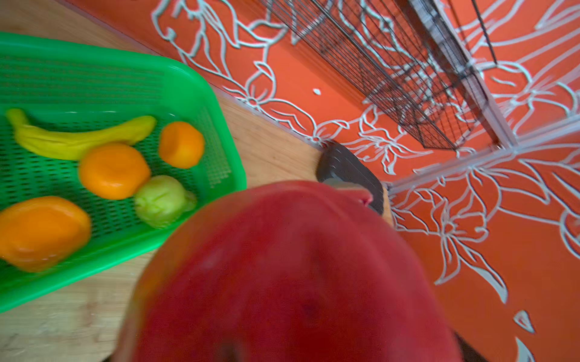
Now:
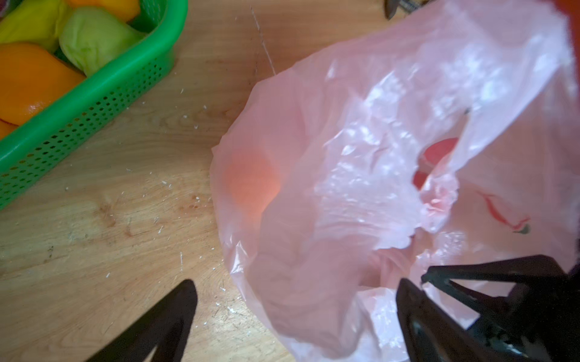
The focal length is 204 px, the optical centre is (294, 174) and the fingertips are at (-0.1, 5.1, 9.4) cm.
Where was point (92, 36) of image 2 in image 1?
[165, 203]
